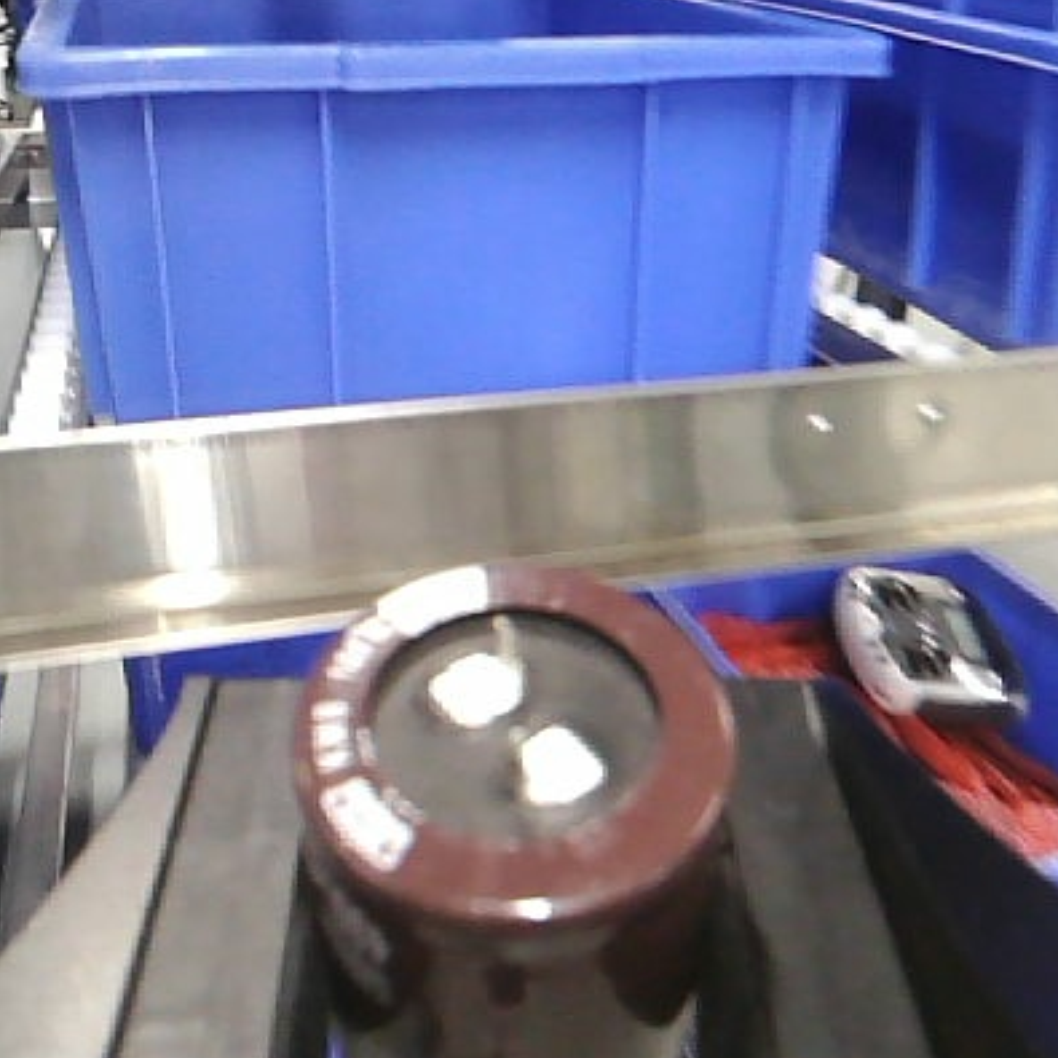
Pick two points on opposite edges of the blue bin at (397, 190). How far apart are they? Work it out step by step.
Real size ≈ 35.0 cm
Opposite edges: (59, 201), (832, 177)
Apparent size = sqrt((832 - 59)^2 + (201 - 177)^2) = 773 px
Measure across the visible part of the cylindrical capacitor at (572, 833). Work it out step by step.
Real size ≈ 2.6 cm
Opposite edges: (309, 833), (719, 833)
Apparent size = 719 - 309 = 410 px
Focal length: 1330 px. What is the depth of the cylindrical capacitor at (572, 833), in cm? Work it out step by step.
Distance from the camera = focal length * real size / apparent size = 1330 * 2.6 / 410 = 8.4 cm
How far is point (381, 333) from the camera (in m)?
0.537
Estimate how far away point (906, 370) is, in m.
0.665
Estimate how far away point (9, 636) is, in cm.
56.8
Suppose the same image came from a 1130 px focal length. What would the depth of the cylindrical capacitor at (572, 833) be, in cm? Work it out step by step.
Distance from the camera = focal length * real size / apparent size = 1130 * 2.6 / 410 = 7.2 cm
